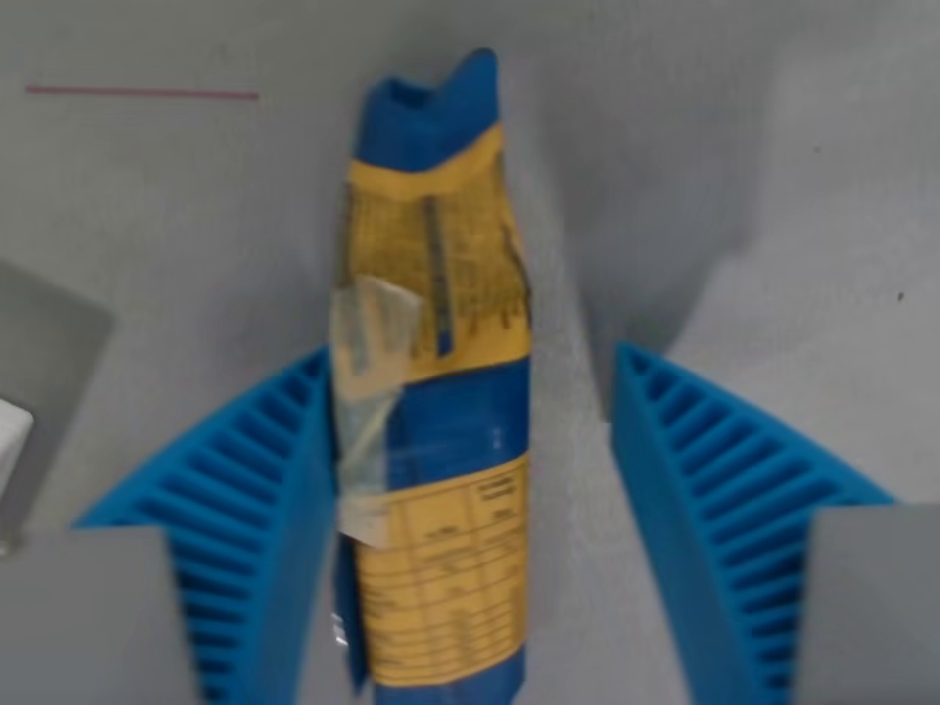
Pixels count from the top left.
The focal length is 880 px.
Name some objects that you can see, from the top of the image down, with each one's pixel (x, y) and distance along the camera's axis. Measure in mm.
white plastic object: [16, 423]; 197 mm
blue and yellow packet: [442, 602]; 191 mm

